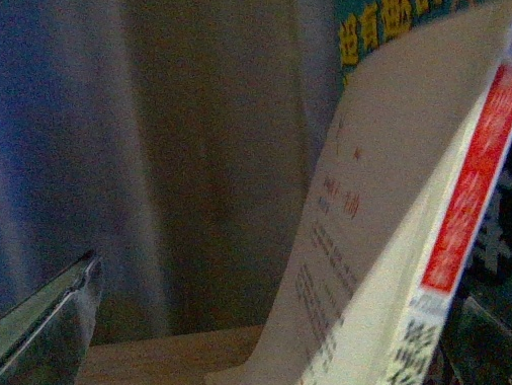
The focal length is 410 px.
Which way is the paperback at (x=374, y=268) from the hand, and how far along each of the hand's axes? Round it. Reply in plain English.
The gripper-frame move from the fingertips to the paperback at (x=374, y=268) is 3cm right, 0cm down and 0cm forward.
